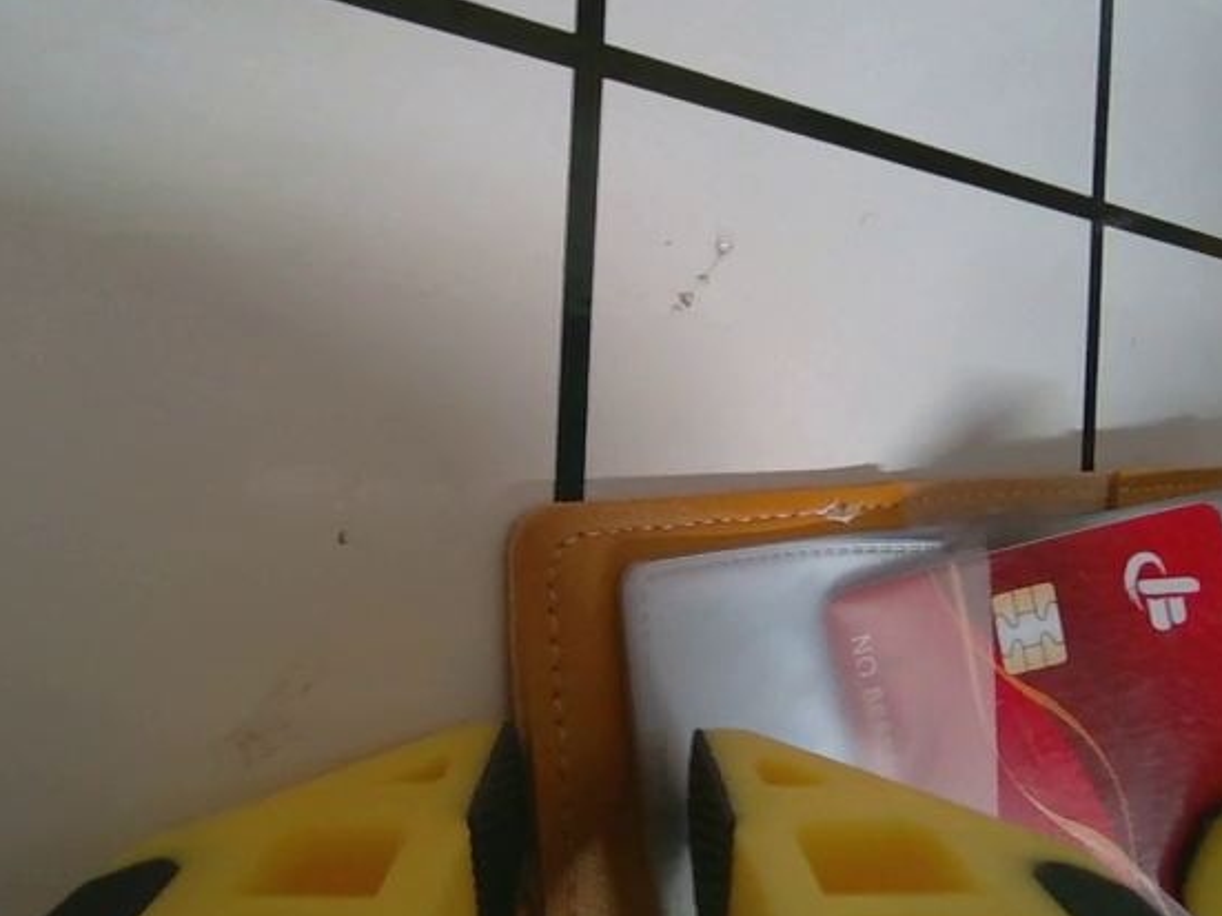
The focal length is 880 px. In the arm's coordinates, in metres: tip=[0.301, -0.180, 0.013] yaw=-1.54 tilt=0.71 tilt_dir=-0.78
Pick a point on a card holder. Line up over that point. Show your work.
Card holder: at (555, 622)
Where the gripper would land: (605, 768)
Error right in the picture: about -0.006 m
Error up in the picture: about 0.016 m
Picture right, in the arm's axes = (cos(yaw), sin(yaw)) = (cos(-1.54), sin(-1.54)) = (0.031, -1.000)
Picture up, in the arm's axes = (-sin(yaw), cos(yaw)) = (1.000, 0.031)
Move = error right * picture right + error up * picture up = -0.006 * (0.031, -1.000) + 0.016 * (1.000, 0.031) = (0.016, 0.006) m
Goal = tip + move = (0.301, -0.180) + (0.016, 0.006) = (0.317, -0.174) m
Distance to move = sqrt(0.016^2 + 0.006^2) = 0.017 m
Lined up already (within 0.02 m)? 0.017 < 0.02, so yes
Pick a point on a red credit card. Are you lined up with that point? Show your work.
Red credit card: at (1129, 668)
Where the gripper would land: (605, 768)
Error right in the picture: about 0.071 m
Error up in the picture: about 0.005 m
Picture right, in the arm's axes = (cos(yaw), sin(yaw)) = (cos(-1.54), sin(-1.54)) = (0.031, -1.000)
Picture up, in the arm's axes = (-sin(yaw), cos(yaw)) = (1.000, 0.031)
Move = error right * picture right + error up * picture up = 0.071 * (0.031, -1.000) + 0.005 * (1.000, 0.031) = (0.007, -0.071) m
Goal = tip + move = (0.301, -0.180) + (0.007, -0.071) = (0.308, -0.251) m
Distance to move = sqrt(0.007^2 + (-0.071)^2) = 0.071 m
Lined up (within 0.02 m)? 0.071 >= 0.02, so no
